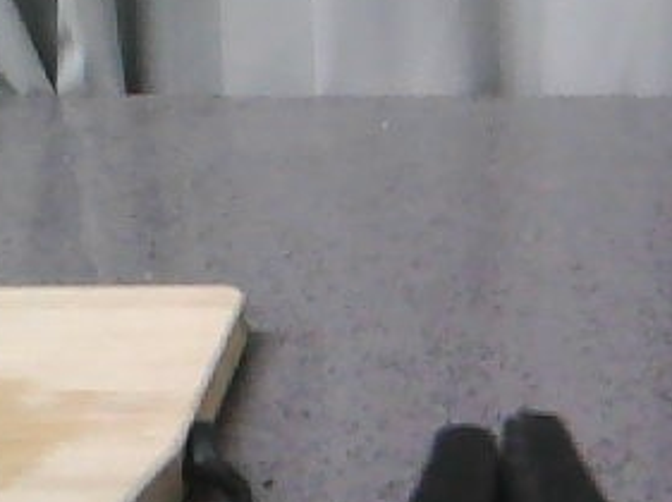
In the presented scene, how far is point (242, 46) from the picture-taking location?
72.4cm

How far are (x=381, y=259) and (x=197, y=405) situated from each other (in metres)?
0.151

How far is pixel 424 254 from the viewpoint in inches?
18.34

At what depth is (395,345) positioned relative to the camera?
39.2 centimetres

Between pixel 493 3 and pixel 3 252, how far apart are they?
0.336m

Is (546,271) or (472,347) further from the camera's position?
(546,271)

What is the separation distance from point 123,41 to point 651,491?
50.5cm

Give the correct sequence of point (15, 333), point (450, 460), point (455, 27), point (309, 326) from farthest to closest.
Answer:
point (455, 27)
point (309, 326)
point (15, 333)
point (450, 460)

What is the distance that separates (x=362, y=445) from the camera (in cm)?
33.5

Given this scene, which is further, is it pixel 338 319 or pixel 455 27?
pixel 455 27

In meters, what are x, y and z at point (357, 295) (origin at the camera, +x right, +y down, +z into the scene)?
(0.008, 0.016, 0.432)

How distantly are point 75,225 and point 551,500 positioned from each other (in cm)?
43.7

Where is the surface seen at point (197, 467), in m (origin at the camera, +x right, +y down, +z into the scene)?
(-0.034, 0.055, 0.311)

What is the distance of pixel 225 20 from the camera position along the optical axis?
725mm

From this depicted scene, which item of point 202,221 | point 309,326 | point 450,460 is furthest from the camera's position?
point 202,221

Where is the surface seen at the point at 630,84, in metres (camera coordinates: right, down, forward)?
(0.177, -0.100, 0.688)

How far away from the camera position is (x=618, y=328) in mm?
394

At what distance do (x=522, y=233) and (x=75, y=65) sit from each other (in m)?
0.338

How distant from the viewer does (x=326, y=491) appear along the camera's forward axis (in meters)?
0.316

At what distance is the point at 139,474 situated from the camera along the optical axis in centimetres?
29.6

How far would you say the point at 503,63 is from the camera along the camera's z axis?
70.7 centimetres

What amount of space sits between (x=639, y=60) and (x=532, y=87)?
0.068 m
